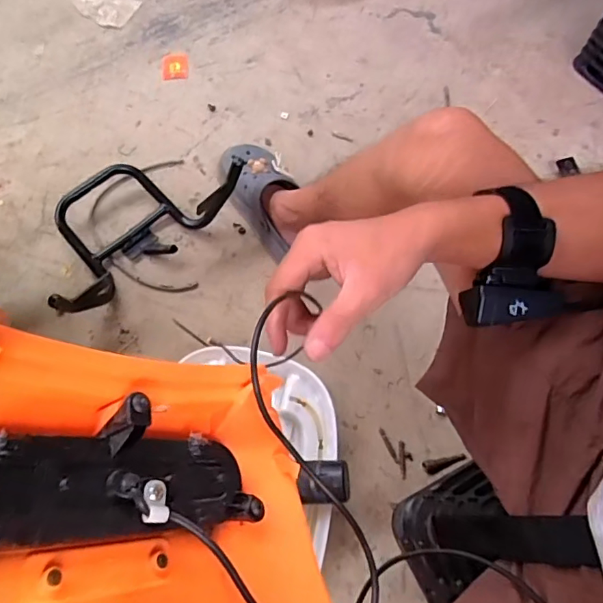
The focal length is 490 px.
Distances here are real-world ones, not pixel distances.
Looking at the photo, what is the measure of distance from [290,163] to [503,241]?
0.628m

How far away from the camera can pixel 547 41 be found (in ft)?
3.582

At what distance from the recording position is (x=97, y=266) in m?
0.761

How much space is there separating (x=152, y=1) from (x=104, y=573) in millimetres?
1163

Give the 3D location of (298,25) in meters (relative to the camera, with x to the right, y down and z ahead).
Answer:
(-0.010, -0.599, 1.036)

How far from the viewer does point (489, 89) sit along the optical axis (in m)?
1.017

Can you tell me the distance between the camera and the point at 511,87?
40.66 inches

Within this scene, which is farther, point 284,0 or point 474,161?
point 284,0

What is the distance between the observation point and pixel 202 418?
29.4cm

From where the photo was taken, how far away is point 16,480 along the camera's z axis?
0.200 m

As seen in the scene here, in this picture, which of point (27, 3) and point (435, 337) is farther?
point (27, 3)

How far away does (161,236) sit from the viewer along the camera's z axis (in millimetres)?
813

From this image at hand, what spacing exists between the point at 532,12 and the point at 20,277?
1.224m

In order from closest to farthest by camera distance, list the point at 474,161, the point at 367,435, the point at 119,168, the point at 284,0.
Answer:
the point at 474,161
the point at 367,435
the point at 119,168
the point at 284,0

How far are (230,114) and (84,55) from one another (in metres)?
0.340

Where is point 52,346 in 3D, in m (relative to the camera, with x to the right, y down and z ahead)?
(-0.116, 0.021, 0.221)

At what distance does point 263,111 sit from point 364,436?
2.073 feet

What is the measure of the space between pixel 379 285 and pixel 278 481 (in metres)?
0.136

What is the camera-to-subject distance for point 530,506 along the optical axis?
1.334 feet

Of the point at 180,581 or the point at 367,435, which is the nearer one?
the point at 180,581

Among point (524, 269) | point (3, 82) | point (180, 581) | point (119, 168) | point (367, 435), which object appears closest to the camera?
point (180, 581)

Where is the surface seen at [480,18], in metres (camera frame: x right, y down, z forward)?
(0.396, -0.636, 1.102)

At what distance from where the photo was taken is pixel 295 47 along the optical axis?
1.008 meters
